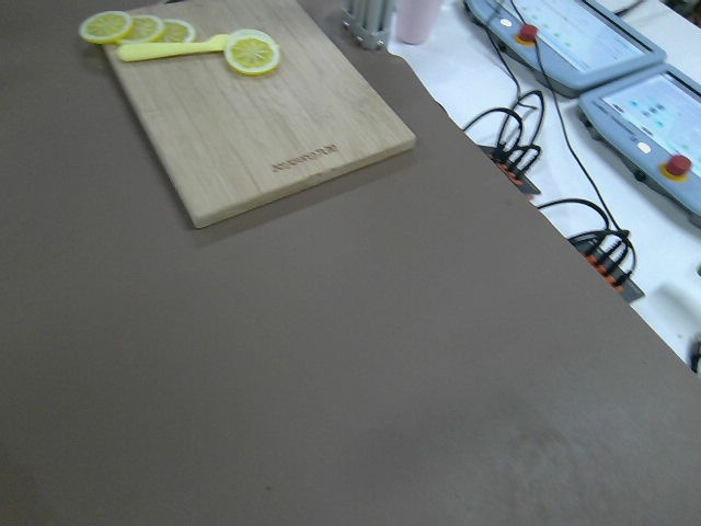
Estimate how far from the lens pixel (102, 70) is. [inches] Leave out the unit. Answer: 22.0
So how far away from us is pixel (385, 320) in this picture in inches? Leave out the unit. Answer: 16.5
Verify: pixel (422, 358) has smaller depth from the camera than pixel (346, 499). Write 1 for yes and 0 for no. Answer: 0
Going by depth from the camera, is pixel (663, 345) the nearer one relative to pixel (351, 112)? Write 1 for yes and 0 for no. Answer: 1
How far away does pixel (648, 194) sit from the point where this was shot in inches? Leave out the unit. Answer: 26.3
